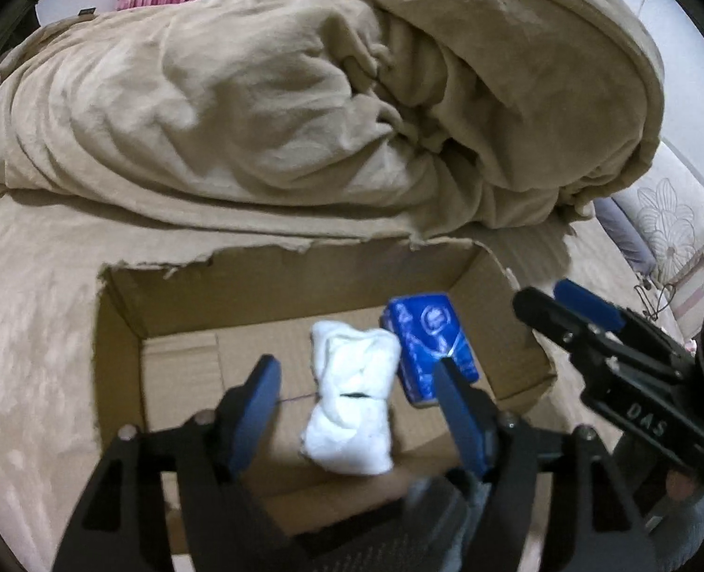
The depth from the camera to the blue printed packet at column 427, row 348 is 7.4 inches.
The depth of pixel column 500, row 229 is 14.9 inches.
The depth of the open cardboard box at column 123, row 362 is 4.3 inches.
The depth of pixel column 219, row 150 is 7.4 inches.
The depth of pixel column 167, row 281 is 5.0 inches.
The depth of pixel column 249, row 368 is 6.4 inches.
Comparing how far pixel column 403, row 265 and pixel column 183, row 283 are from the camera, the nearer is pixel column 183, row 283.
